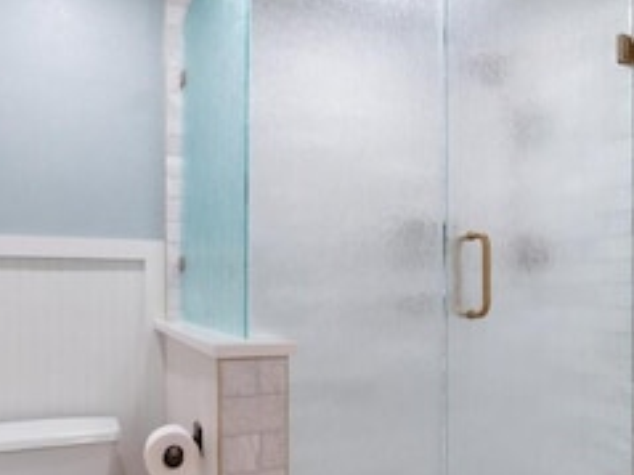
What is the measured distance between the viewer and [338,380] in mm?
1412

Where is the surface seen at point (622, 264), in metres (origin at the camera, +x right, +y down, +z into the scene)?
(0.95, 0.09, 1.81)

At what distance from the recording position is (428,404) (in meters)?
1.48

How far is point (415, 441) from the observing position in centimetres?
146

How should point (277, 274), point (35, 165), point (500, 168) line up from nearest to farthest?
point (277, 274)
point (500, 168)
point (35, 165)

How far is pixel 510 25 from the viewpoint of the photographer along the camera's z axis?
170 centimetres

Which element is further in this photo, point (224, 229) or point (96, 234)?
point (96, 234)

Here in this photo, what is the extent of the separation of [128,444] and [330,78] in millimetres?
1482

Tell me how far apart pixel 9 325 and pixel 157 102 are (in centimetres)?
92

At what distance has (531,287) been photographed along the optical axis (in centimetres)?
164

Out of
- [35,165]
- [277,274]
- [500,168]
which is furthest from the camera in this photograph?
[35,165]

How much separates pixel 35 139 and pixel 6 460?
40.7 inches

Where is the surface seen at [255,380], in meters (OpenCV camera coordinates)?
(-0.11, 0.30, 1.25)

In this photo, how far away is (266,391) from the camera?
125cm

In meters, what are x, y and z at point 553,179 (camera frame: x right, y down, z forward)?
(0.68, -0.16, 1.72)

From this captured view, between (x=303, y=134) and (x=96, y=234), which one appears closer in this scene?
(x=303, y=134)

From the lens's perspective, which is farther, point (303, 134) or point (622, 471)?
point (622, 471)

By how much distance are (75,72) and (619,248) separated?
189 centimetres

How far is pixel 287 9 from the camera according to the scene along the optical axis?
4.71ft

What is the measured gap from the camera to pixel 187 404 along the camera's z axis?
5.35ft

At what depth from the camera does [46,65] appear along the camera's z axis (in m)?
2.26

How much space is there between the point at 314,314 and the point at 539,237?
0.70 meters

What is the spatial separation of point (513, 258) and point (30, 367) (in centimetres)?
160
